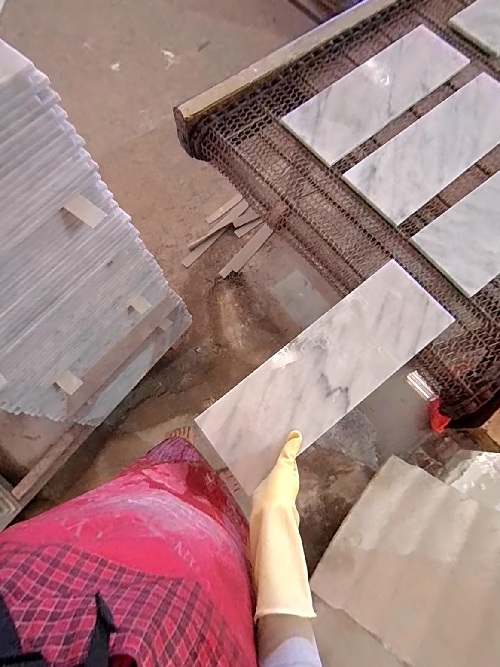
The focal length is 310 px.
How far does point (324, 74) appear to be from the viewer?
2.511 feet

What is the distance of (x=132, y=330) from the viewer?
919mm

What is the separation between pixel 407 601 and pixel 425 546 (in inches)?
7.51

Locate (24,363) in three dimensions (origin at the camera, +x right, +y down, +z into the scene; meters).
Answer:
(-0.491, 0.065, 0.670)

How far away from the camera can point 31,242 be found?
0.539m

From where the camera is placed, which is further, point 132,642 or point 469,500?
point 469,500

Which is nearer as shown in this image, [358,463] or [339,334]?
[339,334]

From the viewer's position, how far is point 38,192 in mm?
499

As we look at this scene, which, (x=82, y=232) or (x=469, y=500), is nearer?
(x=82, y=232)

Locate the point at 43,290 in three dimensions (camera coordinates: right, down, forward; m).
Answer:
(-0.406, -0.084, 0.606)

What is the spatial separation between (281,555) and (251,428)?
0.190 meters

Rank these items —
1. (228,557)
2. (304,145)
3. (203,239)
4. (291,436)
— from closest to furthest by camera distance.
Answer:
(228,557), (291,436), (304,145), (203,239)

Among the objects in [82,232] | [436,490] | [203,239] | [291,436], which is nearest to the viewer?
[291,436]

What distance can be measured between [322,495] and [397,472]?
327 mm

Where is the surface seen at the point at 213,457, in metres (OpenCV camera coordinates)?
(-0.148, 0.501, 1.244)

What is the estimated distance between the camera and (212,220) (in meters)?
1.580

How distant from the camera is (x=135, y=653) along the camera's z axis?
159mm

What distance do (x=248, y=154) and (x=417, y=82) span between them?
0.463 m

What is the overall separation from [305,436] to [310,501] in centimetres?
86.5

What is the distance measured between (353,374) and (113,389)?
2.596 feet

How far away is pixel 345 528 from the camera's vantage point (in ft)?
3.495

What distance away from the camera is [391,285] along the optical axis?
1.879ft

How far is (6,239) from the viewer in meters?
0.502
